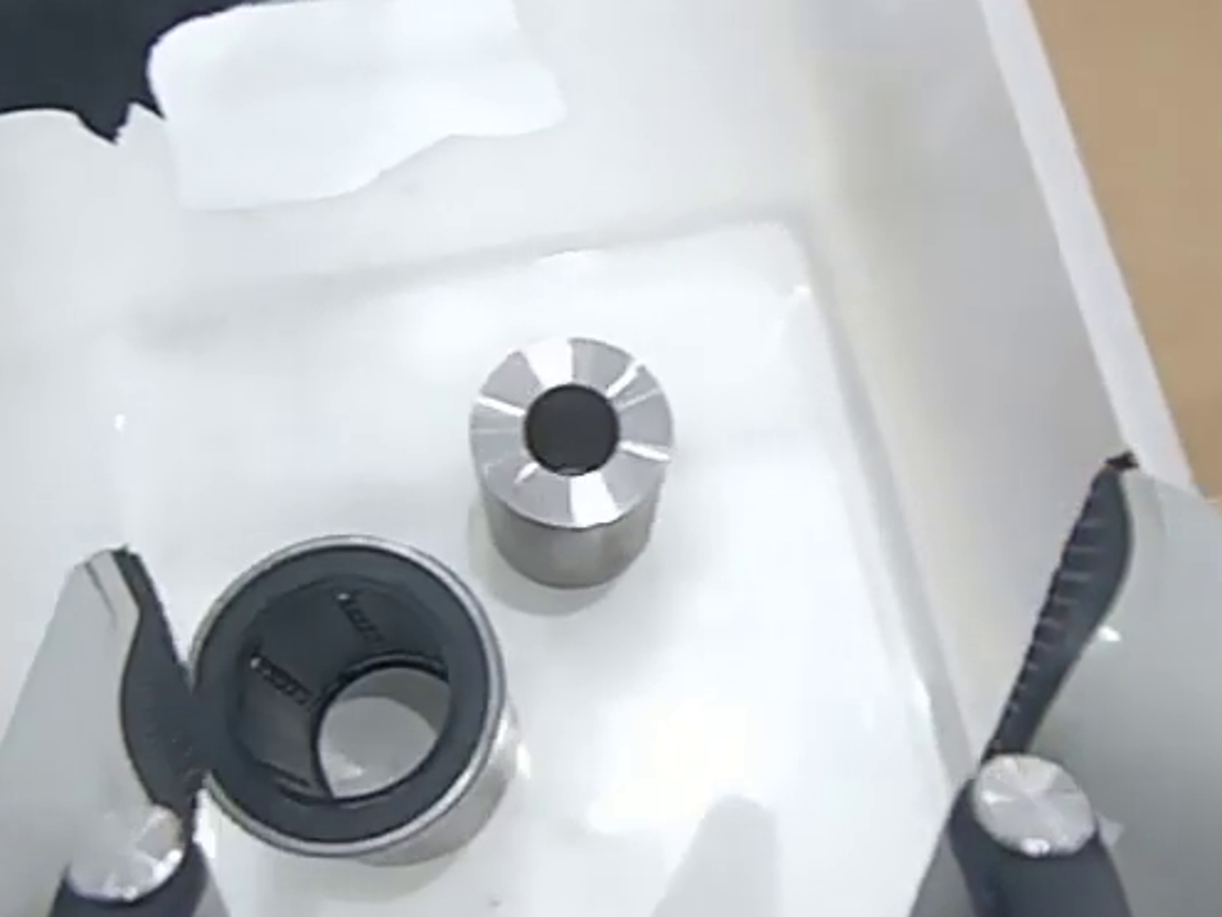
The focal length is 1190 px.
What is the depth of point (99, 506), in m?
0.263
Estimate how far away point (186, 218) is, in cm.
24.8
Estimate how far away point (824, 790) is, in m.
0.255
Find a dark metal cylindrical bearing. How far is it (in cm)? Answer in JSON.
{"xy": [331, 666], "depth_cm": 22.3}
